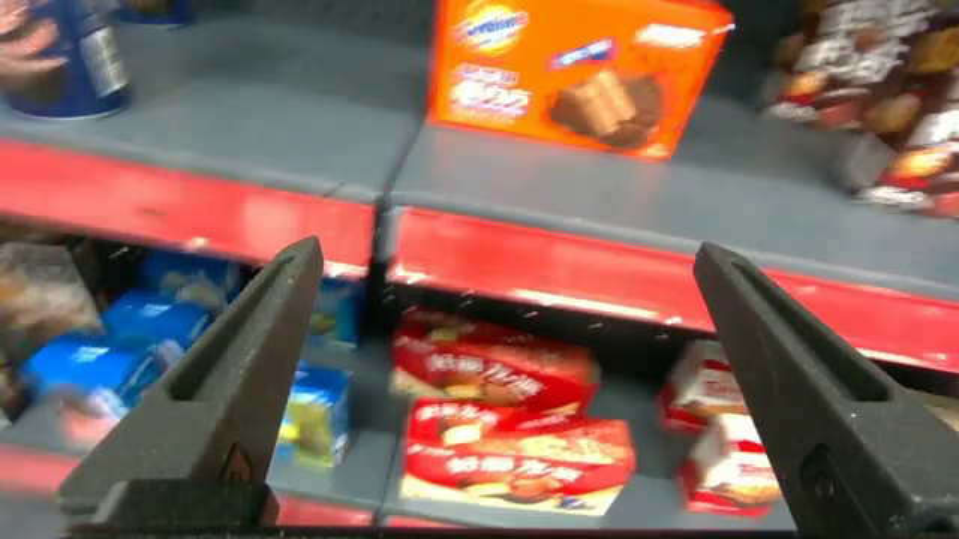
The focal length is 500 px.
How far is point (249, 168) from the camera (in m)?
0.281
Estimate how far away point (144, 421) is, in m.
0.072
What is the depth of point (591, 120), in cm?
35.5
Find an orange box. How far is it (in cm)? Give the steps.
Pixel: (577, 75)
Edges: (434, 53), (704, 83)
Apparent size = √((704 − 434)² + (83 − 53)²) = 272 px
Actual size ≈ 18.2 cm
Depth = focal length × actual size / apparent size = 500 × 18.2 / 272 = 33.5 cm
